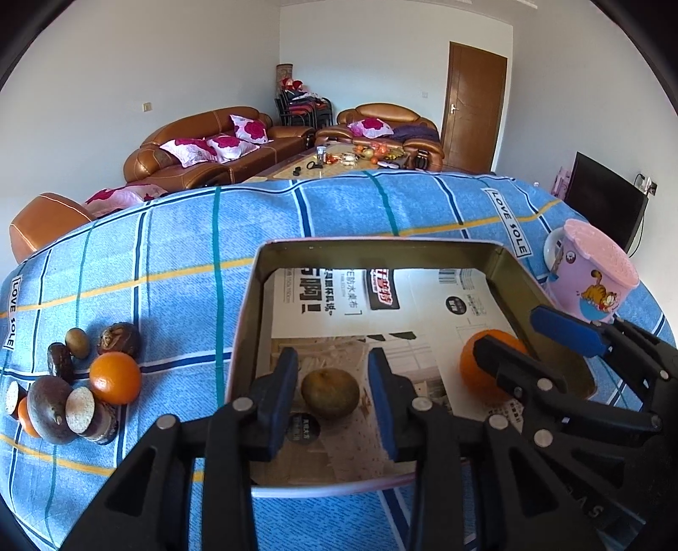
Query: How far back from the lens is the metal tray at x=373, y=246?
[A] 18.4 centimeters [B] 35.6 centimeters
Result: [A] 18.4 centimeters
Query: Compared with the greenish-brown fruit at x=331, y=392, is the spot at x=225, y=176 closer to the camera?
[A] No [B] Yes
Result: [A] No
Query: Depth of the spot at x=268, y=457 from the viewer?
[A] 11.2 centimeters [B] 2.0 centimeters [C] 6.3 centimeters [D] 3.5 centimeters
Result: [C] 6.3 centimeters
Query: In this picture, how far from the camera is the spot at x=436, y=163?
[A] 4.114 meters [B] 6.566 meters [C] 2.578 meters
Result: [C] 2.578 meters
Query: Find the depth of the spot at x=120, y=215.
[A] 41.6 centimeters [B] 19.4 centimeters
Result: [B] 19.4 centimeters
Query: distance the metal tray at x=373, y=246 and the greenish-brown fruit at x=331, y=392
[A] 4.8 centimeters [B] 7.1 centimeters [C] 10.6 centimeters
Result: [C] 10.6 centimeters
